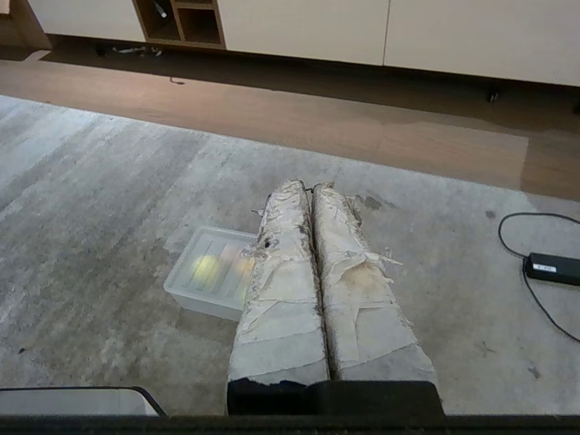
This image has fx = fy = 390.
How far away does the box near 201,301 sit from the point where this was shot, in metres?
0.739 m
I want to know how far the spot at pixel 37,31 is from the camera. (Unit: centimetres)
177.1 cm
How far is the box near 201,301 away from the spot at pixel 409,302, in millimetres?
413 mm
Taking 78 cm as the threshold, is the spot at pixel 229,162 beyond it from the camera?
yep
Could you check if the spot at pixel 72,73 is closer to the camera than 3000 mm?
yep
